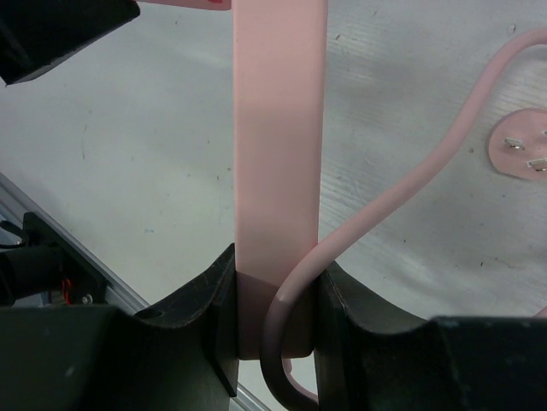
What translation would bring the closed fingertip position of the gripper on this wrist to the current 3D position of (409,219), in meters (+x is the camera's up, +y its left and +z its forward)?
(0.012, -0.086, 0.070)

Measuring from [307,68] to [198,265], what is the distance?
266 millimetres

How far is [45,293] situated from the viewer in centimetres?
43.4

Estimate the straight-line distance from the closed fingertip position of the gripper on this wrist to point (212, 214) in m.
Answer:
0.173

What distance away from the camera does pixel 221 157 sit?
296 mm

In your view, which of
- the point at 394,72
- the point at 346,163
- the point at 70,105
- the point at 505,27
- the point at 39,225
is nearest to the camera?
the point at 505,27

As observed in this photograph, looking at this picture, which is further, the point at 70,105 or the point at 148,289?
the point at 70,105

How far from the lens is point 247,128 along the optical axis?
0.099 metres

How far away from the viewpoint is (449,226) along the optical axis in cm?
20.8

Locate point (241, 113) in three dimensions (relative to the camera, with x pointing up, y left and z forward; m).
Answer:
(0.029, 0.011, 0.099)

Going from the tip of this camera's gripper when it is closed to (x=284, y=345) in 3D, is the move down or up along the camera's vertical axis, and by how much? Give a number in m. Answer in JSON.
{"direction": "down", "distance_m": 0.027}

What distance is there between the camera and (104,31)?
151mm

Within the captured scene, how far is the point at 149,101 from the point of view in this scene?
1.099 feet

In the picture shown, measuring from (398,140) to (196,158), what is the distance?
18.2 cm

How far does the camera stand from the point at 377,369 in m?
0.057

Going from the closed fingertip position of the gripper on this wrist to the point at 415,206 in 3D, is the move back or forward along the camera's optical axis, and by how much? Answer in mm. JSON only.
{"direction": "forward", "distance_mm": 67}

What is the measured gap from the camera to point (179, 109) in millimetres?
315

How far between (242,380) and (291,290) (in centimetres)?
25.7

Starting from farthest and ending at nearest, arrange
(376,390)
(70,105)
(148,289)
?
1. (70,105)
2. (148,289)
3. (376,390)

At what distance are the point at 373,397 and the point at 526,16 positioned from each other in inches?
8.29

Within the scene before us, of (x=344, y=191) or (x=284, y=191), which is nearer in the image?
(x=284, y=191)

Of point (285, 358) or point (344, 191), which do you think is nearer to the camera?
point (285, 358)

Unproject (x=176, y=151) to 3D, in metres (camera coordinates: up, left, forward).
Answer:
(0.057, 0.100, 0.324)

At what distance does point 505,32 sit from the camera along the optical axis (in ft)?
0.594

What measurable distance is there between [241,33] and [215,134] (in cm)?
20.7

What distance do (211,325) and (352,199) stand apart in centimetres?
18.1

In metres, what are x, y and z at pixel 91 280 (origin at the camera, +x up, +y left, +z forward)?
(-0.086, 0.233, 0.412)
